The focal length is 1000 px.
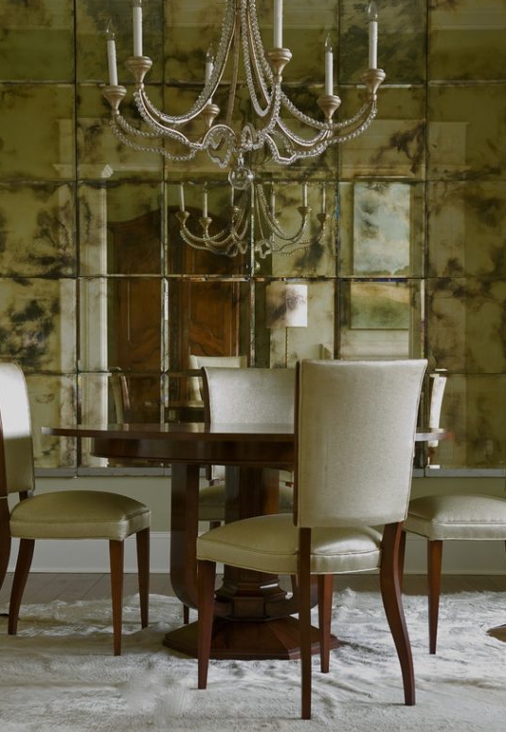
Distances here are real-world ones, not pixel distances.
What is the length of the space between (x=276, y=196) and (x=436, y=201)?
2.67 ft

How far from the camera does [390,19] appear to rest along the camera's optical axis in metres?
5.09

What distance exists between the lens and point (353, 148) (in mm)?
5082

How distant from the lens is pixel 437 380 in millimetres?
5058

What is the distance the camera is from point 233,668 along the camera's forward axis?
10.2 ft

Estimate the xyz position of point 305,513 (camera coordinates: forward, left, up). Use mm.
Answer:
(2671, -141, -395)

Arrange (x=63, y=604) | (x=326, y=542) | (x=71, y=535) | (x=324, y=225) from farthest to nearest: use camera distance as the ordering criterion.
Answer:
(x=324, y=225) → (x=63, y=604) → (x=71, y=535) → (x=326, y=542)

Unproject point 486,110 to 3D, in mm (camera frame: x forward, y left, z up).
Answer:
(5084, -1184, 1293)

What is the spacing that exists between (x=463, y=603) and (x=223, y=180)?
2.36m

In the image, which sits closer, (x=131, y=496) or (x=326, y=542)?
(x=326, y=542)

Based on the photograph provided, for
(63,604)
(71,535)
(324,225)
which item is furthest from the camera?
(324,225)

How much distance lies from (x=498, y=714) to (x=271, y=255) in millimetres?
2869

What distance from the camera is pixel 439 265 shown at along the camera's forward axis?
16.7 ft

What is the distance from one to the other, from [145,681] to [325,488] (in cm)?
85

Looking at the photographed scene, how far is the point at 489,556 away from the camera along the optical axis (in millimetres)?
5101

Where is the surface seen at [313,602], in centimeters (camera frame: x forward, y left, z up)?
(398, -24, -94)

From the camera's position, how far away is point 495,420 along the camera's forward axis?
5.06m

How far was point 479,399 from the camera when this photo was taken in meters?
5.05

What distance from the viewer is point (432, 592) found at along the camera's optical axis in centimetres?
345

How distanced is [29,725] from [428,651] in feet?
4.71

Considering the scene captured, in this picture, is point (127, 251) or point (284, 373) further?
point (127, 251)

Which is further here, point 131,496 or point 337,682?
point 131,496

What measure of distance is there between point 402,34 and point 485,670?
328 cm
